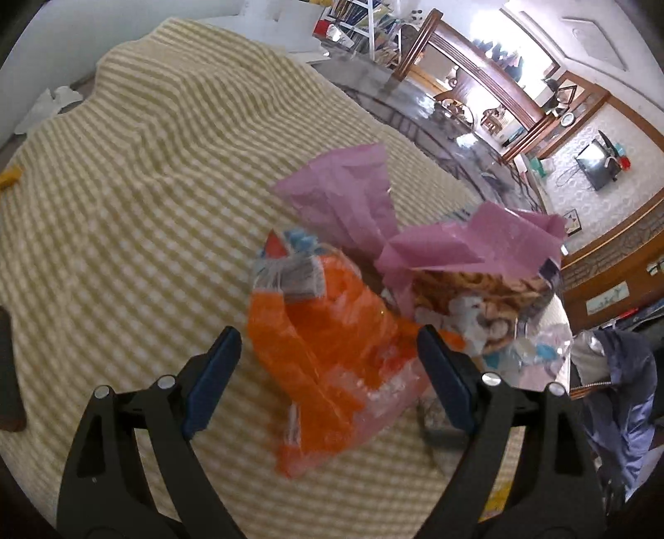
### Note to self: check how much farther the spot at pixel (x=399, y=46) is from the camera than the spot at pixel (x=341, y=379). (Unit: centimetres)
109.2 cm

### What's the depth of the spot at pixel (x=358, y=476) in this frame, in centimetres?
11.1 cm

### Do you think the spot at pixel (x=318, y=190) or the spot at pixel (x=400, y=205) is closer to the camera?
the spot at pixel (x=318, y=190)

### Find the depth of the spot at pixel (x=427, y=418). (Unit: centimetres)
13.6 cm

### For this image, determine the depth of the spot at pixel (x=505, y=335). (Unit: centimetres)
12.8 cm

